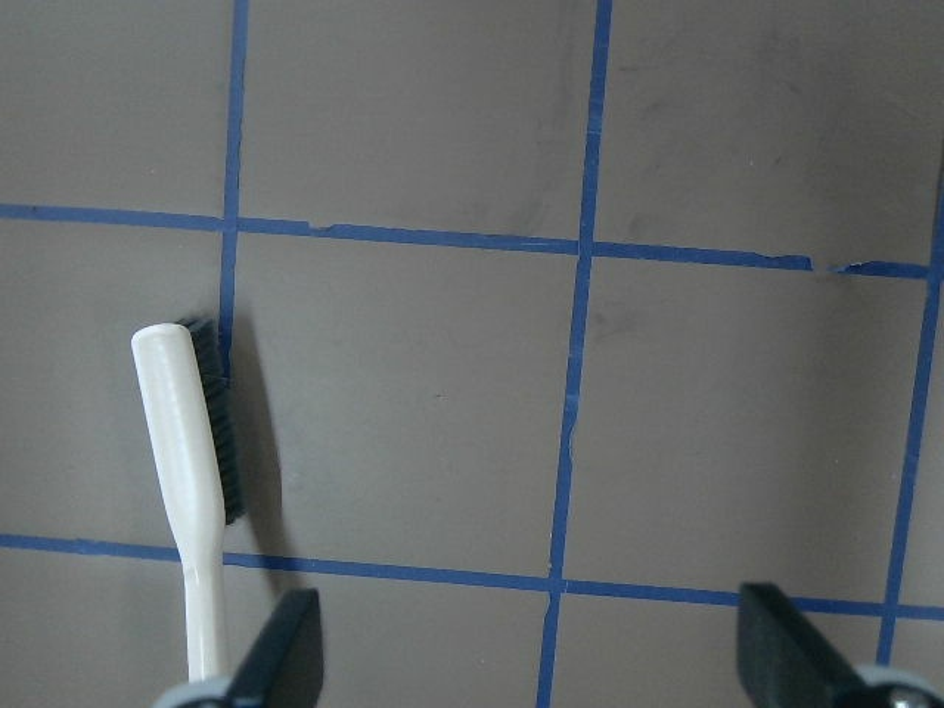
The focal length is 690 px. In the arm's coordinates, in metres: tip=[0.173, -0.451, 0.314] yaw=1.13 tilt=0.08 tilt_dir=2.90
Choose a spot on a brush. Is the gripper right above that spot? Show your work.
Brush: at (179, 368)
Spot straight below the gripper: (504, 428)
Gap right in the image ≈ -0.202 m
Gap up in the image ≈ 0.050 m
Image right, in the arm's axes = (cos(yaw), sin(yaw)) = (cos(1.13), sin(1.13)) = (0.427, 0.904)
Image up, in the arm's axes = (-sin(yaw), cos(yaw)) = (-0.904, 0.427)
Move = gap right × image right + gap up × image up = -0.202 × (0.427, 0.904) + 0.050 × (-0.904, 0.427) = (-0.131, -0.161) m
Goal = tip + move = (0.173, -0.451) + (-0.131, -0.161) = (0.042, -0.612) m
Length of the move = √((-0.131)² + (-0.161)²) = 0.208 m
Lined up (within 0.02 m)? 0.208 ≥ 0.02, so no
